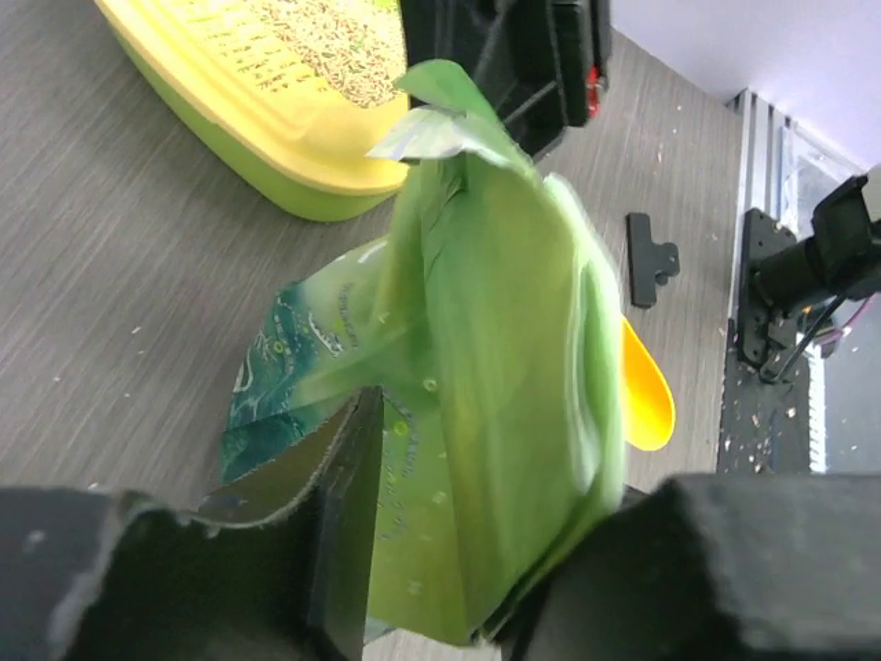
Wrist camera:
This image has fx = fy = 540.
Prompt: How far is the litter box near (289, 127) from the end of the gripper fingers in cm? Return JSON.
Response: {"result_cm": 21.6}

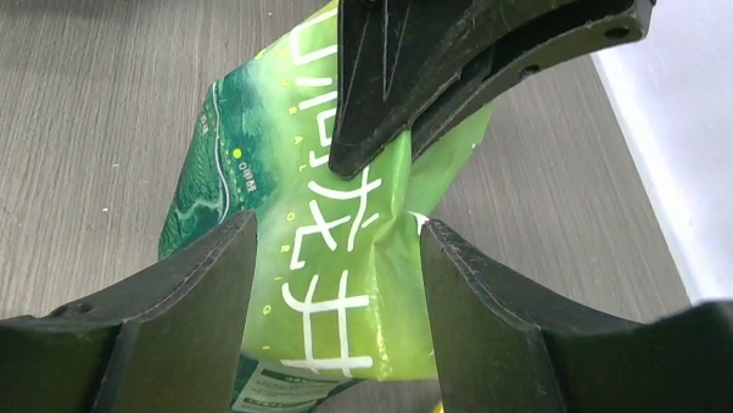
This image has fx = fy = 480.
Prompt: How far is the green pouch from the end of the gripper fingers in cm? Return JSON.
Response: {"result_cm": 4.1}

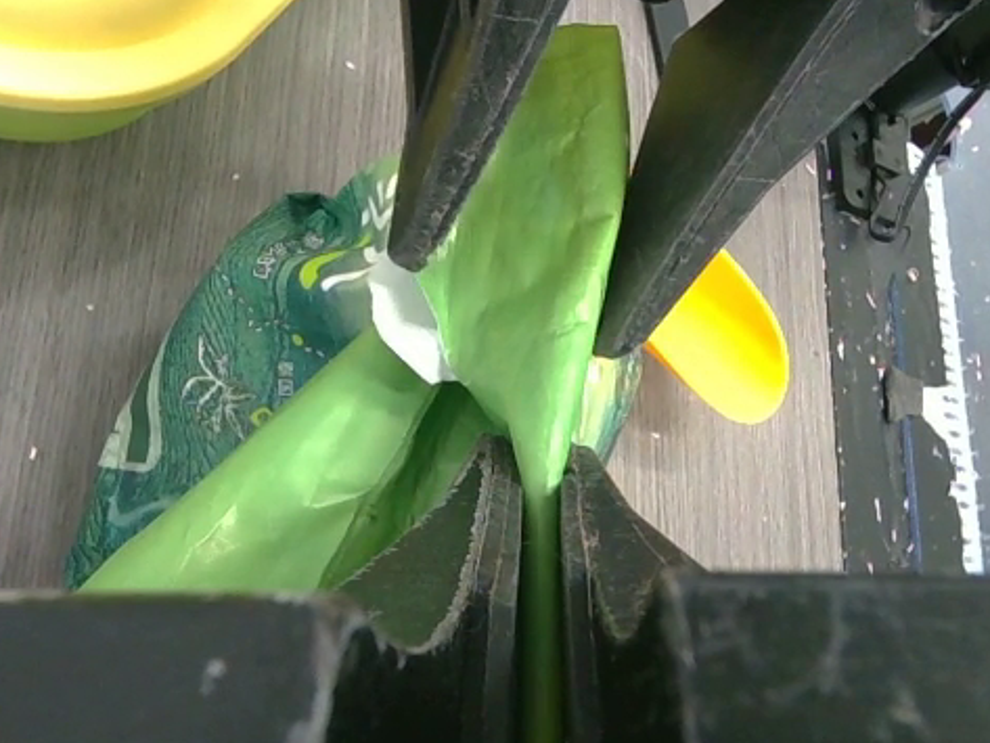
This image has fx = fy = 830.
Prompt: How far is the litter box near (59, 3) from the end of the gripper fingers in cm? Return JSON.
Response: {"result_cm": 15.7}

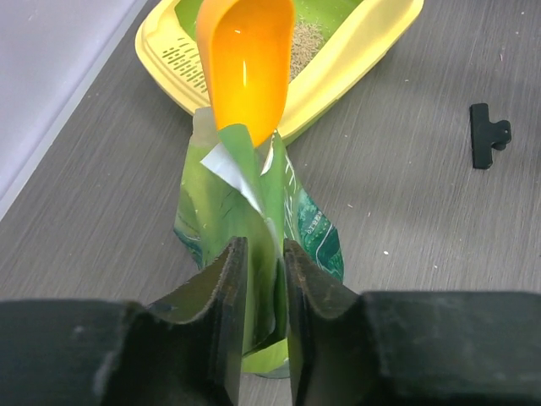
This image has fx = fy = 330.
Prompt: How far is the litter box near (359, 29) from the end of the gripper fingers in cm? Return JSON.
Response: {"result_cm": 32.6}

